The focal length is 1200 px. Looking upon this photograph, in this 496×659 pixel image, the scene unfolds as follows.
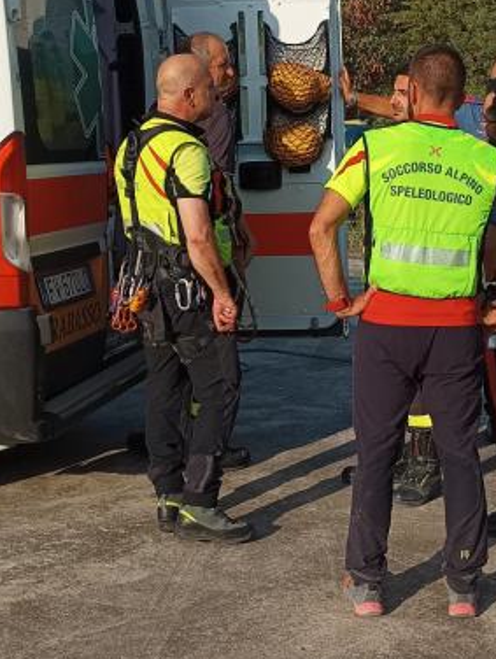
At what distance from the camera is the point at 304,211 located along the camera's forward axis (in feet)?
21.5

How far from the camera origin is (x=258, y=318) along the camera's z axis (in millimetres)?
6622

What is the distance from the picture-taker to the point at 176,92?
4.64 metres

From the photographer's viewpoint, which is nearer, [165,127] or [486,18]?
[165,127]

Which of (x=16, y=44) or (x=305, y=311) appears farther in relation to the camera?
(x=305, y=311)

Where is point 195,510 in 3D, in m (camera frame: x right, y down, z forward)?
(-0.21, 0.72, 4.83)

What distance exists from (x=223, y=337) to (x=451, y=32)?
46.7 metres

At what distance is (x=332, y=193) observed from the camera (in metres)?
3.90

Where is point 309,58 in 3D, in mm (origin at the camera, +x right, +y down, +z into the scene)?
(327, -1435, 6378)

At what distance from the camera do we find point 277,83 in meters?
6.34

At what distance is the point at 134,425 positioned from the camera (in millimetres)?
6757

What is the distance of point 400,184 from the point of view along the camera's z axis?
3.80m

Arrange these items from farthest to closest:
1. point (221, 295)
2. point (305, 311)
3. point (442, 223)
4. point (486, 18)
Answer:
point (486, 18) > point (305, 311) > point (221, 295) > point (442, 223)

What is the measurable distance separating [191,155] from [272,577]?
5.25ft

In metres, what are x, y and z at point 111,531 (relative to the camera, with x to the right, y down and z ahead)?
(-0.56, 0.84, 5.01)

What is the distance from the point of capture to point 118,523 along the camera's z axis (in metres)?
5.13

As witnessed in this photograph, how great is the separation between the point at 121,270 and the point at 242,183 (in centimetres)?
182

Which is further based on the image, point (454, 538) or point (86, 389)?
point (86, 389)

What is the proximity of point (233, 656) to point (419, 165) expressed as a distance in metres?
1.66

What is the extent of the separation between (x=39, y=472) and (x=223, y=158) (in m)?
1.75

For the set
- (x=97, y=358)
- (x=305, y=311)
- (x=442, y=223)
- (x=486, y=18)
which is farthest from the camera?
(x=486, y=18)

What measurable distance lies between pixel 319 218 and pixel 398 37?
4932cm

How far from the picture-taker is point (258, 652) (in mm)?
3822
